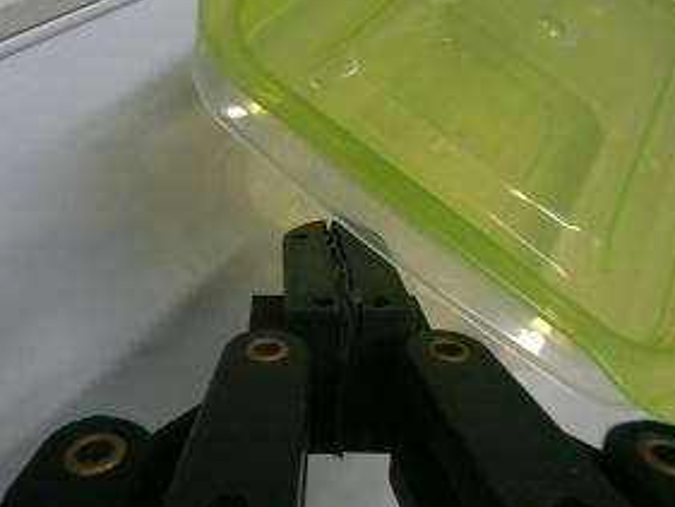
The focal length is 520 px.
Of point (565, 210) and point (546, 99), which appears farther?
point (546, 99)

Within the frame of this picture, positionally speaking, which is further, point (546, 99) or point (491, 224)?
point (546, 99)

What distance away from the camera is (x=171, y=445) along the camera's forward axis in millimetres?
61

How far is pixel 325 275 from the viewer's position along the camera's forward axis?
88 millimetres

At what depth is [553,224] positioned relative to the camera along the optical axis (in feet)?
0.538

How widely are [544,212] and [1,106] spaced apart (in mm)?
154

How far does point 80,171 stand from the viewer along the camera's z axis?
0.121 meters

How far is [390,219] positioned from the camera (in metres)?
0.124

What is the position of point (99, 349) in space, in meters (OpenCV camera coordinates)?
(-0.050, 0.020, 0.105)

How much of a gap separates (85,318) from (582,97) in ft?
0.609

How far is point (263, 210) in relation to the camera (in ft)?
0.422

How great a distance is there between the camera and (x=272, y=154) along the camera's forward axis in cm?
12.6

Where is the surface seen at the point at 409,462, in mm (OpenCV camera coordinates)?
(10, 29, 74)

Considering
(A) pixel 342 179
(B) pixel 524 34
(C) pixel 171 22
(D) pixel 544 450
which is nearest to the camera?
(D) pixel 544 450

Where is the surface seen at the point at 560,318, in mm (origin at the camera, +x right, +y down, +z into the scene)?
(51, 15, 127)

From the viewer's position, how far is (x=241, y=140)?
12.9 centimetres

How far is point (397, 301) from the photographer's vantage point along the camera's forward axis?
83 millimetres

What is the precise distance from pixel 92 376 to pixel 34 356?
0.48 inches

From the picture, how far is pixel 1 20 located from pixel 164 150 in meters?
0.050

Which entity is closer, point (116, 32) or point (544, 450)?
point (544, 450)

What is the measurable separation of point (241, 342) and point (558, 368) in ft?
0.270

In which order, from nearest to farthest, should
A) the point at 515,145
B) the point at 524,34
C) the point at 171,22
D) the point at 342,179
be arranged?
the point at 342,179 → the point at 171,22 → the point at 515,145 → the point at 524,34
